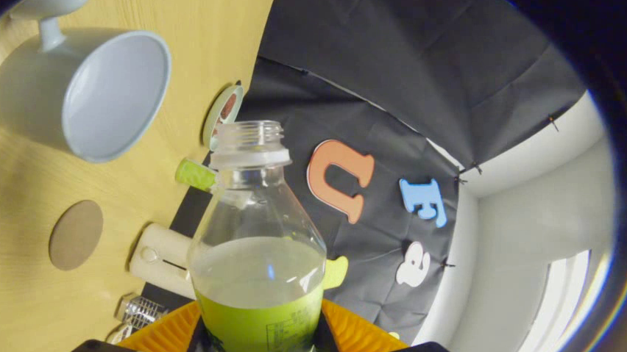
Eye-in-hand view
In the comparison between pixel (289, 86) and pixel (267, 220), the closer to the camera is pixel (267, 220).
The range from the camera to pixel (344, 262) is 84 centimeters.
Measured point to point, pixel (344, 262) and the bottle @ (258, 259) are 84 centimeters apart.
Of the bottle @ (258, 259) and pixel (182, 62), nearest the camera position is the bottle @ (258, 259).
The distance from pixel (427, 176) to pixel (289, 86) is 86 centimeters.
